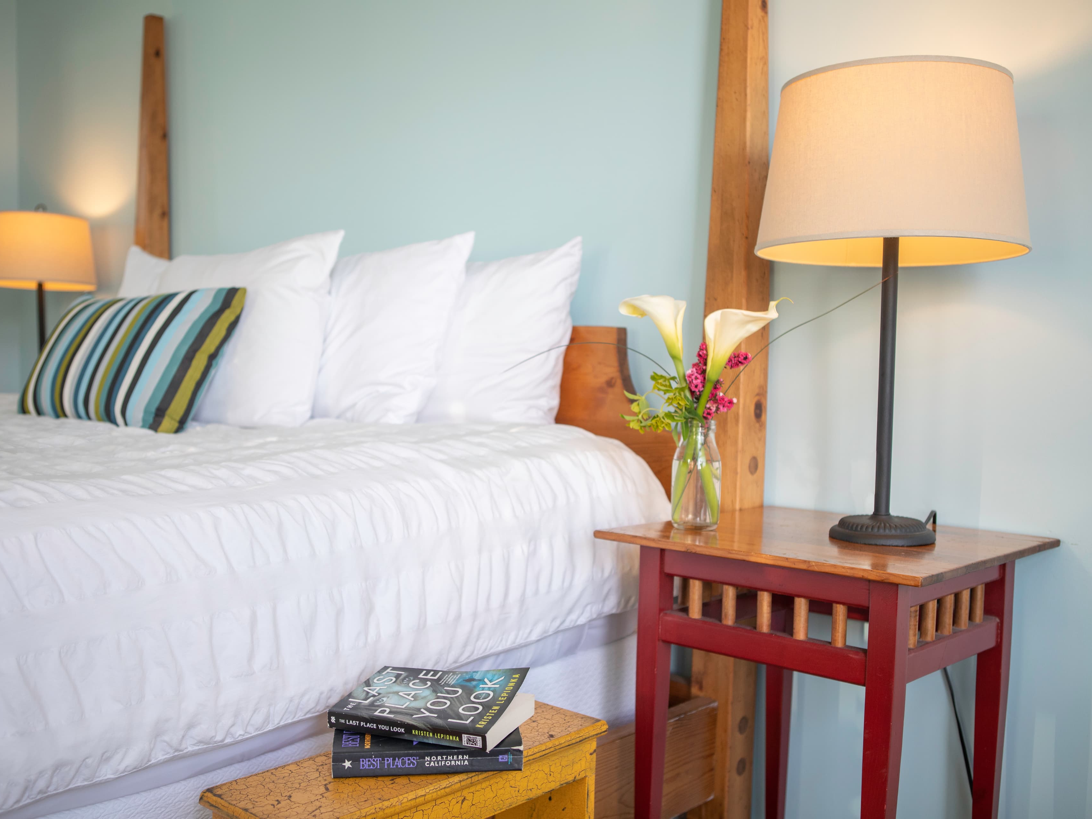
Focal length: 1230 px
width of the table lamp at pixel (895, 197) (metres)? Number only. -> 0.334
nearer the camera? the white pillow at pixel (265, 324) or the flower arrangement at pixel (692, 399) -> flower arrangement
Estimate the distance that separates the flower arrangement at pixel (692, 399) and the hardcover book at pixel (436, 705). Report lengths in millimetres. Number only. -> 618
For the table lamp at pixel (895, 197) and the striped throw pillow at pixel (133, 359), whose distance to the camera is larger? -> striped throw pillow
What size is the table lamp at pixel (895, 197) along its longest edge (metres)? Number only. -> 0.638
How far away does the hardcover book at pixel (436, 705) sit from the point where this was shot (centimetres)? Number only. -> 142.7
